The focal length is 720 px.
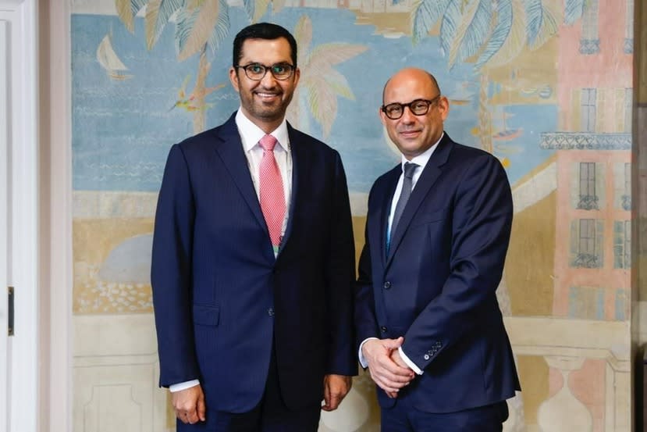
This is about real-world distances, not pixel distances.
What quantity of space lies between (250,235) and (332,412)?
1.18 metres

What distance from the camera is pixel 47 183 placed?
2.79 meters

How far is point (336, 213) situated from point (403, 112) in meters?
0.39

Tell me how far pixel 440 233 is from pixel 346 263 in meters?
0.35

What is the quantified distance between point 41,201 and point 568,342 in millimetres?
2138

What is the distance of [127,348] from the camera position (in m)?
2.85

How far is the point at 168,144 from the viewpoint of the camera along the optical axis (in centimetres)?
284

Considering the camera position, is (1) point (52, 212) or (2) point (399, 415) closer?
(2) point (399, 415)

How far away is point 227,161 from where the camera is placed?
2148mm

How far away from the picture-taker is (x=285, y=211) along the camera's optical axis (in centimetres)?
217

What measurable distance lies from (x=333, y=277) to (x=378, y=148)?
796 mm

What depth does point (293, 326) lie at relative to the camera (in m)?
2.15

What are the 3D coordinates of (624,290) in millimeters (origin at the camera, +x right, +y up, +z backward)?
(1188, -296, -2840)

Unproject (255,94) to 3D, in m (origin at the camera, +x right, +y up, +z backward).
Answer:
(-0.20, 0.36, -2.14)

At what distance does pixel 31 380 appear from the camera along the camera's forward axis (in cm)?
277

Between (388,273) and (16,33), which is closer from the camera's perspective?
(388,273)

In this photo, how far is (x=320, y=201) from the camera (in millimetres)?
2240

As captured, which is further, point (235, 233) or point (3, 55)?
point (3, 55)

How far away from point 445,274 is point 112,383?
1474 millimetres

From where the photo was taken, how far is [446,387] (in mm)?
2070

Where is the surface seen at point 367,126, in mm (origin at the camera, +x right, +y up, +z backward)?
(177, 359, -2908)
